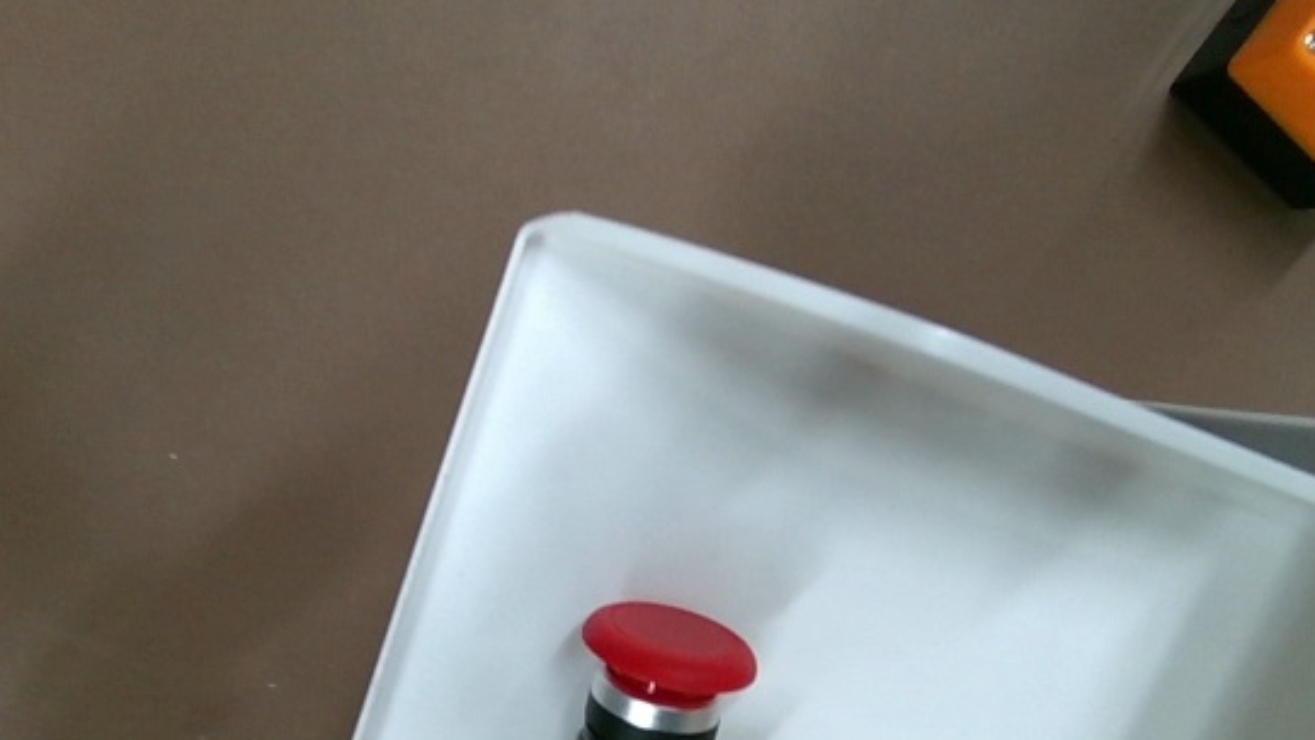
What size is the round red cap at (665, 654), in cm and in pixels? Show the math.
Physical size ≈ 3.9 cm
Opposite edges: (583, 627), (751, 683)
Size in the image = √((751 − 583)² + (683 − 627)²) = 177 px
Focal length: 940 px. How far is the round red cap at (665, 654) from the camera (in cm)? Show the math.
Depth = focal length × physical size / size in the image = 940 × 3.9 / 177 = 20.7 cm
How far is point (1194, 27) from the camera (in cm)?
35.4
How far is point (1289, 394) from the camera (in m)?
0.393
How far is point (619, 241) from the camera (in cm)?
18.2
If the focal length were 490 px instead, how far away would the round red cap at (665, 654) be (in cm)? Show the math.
Depth = focal length × physical size / size in the image = 490 × 3.9 / 177 = 10.8 cm
